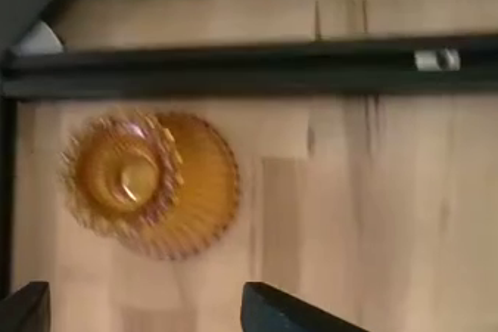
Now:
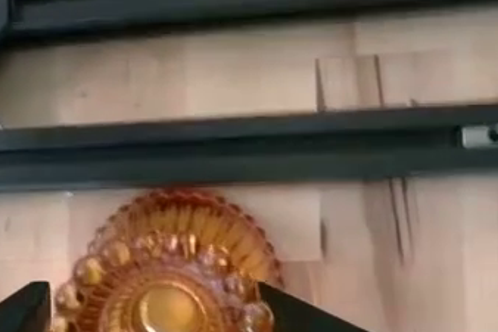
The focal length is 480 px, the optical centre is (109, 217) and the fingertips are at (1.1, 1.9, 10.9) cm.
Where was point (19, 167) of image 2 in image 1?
[84, 78]
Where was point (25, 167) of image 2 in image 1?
[88, 78]
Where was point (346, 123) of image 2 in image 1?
[330, 48]
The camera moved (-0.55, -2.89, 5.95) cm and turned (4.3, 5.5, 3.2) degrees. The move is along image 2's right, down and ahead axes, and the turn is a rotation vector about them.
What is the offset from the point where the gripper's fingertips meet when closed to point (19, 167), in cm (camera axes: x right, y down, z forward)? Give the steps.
Same point in image 1: (84, 78)
Lens distortion: small
With the camera's turn undone = (84, 78) rotated by (-4.3, -5.5, -3.2) degrees = (32, 118)
Parallax in y = 118 − 167 = -49 px
Pixels from centre = 118 − 217 = -99 px
Depth = (focal length × move down − pixels from centre × move ahead) ÷ parallax = (480 × (-2.89) − (-99) × 5.95) ÷ (-49) = (-1387.2 − (-589.05)) ÷ (-49) = -798.15 ÷ (-49) = 16.3 cm
Right of the camera = (x − centre x) × depth ÷ focal length = (19 − 109) × 16.3 ÷ 480 = -3.1 cm
Down from the camera = (y − centre y) × depth ÷ focal length = (167 − 217) × 16.3 ÷ 480 = -1.7 cm
From the fingertips = (right, down, depth) − fingertips = (-3.1, -1.7, 16.3) − (1.1, 1.9, 10.9) = (-4.2, -3.6, 5.4) cm
If I closed now, would that point be between the fingertips? no
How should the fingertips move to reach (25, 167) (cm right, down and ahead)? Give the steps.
Same point in image 1: (88, 78)
Lens distortion: small
With the camera's turn undone = (88, 78) rotated by (-4.3, -5.5, -3.2) degrees = (36, 118)
Parallax in y = 118 − 167 = -49 px
Pixels from centre = 118 − 217 = -99 px
Depth = (focal length × move down − pixels from centre × move ahead) ÷ parallax = (480 × (-2.89) − (-99) × 5.95) ÷ (-49) = (-1387.2 − (-589.05)) ÷ (-49) = -798.15 ÷ (-49) = 16.3 cm
Right of the camera = (x − centre x) × depth ÷ focal length = (25 − 109) × 16.3 ÷ 480 = -2.9 cm
Down from the camera = (y − centre y) × depth ÷ focal length = (167 − 217) × 16.3 ÷ 480 = -1.7 cm
From the fingertips = (right, down, depth) − fingertips = (-2.9, -1.7, 16.3) − (1.1, 1.9, 10.9) = (-4.0, -3.6, 5.4) cm
If I closed now, would that point be between the fingertips? no
